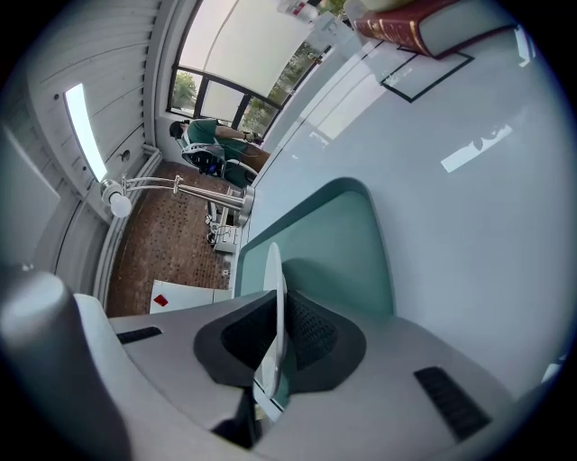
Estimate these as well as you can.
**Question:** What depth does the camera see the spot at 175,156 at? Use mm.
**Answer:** Roughly 2486 mm

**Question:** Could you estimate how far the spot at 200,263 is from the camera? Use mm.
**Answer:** Roughly 2283 mm

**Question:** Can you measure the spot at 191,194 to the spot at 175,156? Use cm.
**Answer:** Roughly 351.8 cm

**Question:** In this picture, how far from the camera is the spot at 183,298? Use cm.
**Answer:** Roughly 147.1 cm

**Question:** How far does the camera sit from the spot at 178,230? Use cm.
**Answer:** Roughly 224.4 cm

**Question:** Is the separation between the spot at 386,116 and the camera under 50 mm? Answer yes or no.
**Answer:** No

